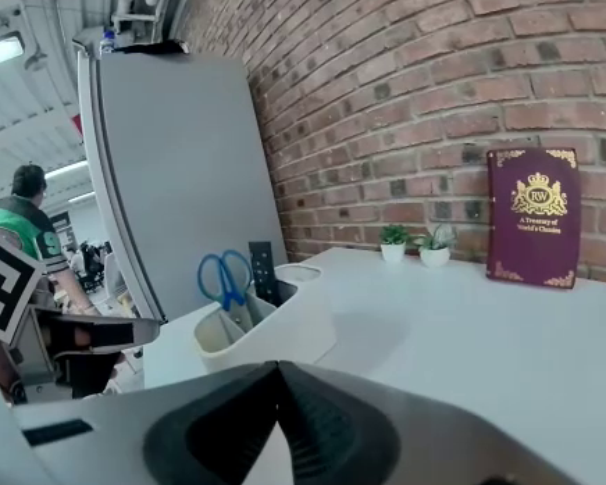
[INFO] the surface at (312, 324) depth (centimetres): 23.5
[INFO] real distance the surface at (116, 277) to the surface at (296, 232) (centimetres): 152.2
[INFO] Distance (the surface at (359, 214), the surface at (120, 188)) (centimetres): 67.0
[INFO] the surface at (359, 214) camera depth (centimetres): 61.7
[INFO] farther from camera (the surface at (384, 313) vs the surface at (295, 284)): surface at (384, 313)
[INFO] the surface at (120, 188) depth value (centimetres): 42.7
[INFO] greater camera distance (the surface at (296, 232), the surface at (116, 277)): surface at (116, 277)
